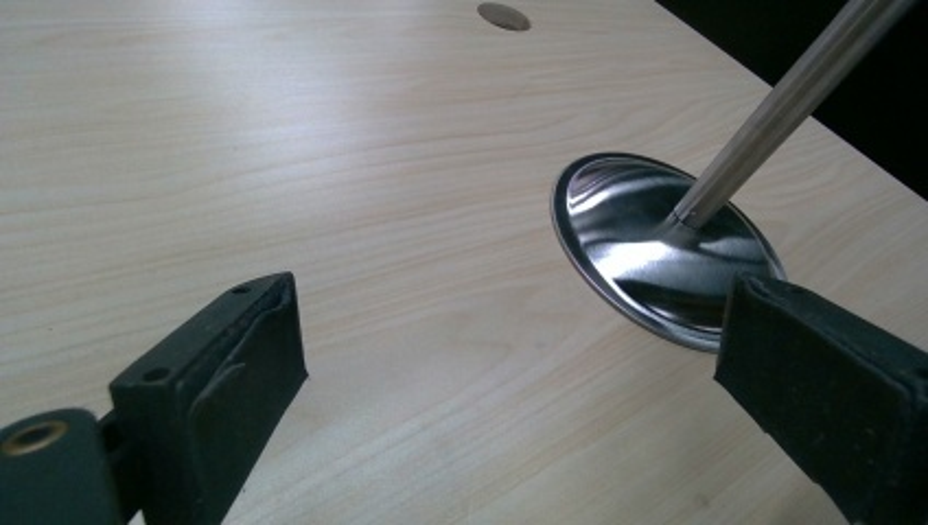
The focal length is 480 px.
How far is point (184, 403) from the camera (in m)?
0.06
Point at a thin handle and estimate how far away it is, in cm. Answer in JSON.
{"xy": [826, 75], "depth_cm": 19.1}
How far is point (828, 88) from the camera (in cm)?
19.5
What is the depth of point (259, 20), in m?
0.31
